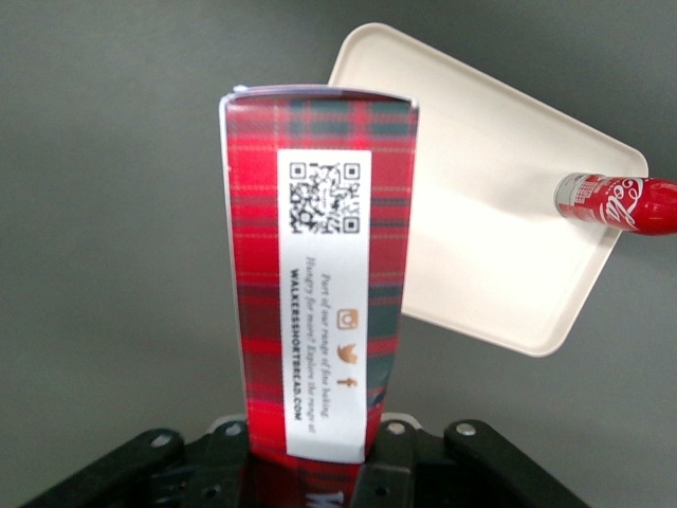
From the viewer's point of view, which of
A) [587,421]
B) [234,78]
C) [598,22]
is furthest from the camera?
[587,421]

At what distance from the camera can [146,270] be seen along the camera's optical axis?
1.389 ft

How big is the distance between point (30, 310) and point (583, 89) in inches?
24.63

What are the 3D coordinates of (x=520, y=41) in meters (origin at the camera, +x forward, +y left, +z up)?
(0.419, -0.185, 0.224)

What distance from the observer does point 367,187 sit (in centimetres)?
7.9

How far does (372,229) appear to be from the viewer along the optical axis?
8.1 cm

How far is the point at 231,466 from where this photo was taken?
94 mm

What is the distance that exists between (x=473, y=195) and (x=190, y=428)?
413 millimetres

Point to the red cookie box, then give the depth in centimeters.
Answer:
(317, 275), 8.4 centimeters

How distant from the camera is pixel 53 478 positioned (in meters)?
0.463

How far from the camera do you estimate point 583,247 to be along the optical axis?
478 millimetres

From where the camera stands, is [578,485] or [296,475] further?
[578,485]

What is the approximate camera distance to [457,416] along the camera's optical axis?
0.503 meters

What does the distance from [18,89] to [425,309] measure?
17.84 inches

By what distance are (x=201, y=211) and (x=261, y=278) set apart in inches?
14.16

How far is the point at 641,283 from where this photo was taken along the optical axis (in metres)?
0.498

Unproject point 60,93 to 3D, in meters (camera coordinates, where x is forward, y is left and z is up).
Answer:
(0.377, 0.259, 0.153)

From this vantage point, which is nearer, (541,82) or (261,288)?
(261,288)
